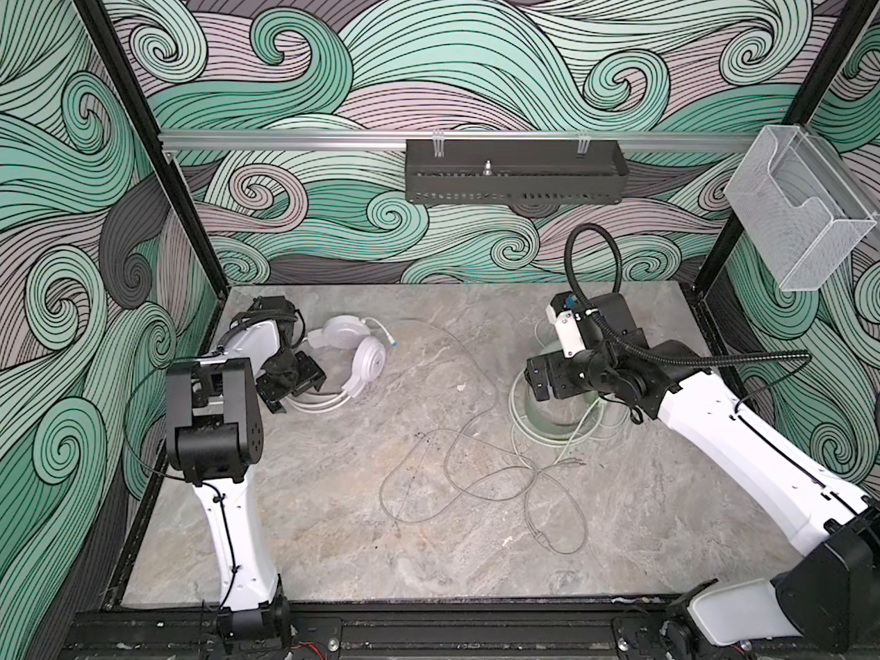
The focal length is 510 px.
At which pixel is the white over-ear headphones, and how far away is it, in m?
(344, 332), 1.069 m
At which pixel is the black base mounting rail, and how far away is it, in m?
(119, 629), 0.777 m
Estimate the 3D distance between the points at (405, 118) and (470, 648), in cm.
92.0
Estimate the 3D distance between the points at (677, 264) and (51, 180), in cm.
127.6
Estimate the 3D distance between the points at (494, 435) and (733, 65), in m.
0.798
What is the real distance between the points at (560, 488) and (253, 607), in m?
0.534
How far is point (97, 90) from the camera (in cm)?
84.0
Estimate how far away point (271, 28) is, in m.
0.851
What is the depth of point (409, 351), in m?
1.121
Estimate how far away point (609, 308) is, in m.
0.609
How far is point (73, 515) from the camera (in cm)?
77.7
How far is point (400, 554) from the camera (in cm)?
84.1
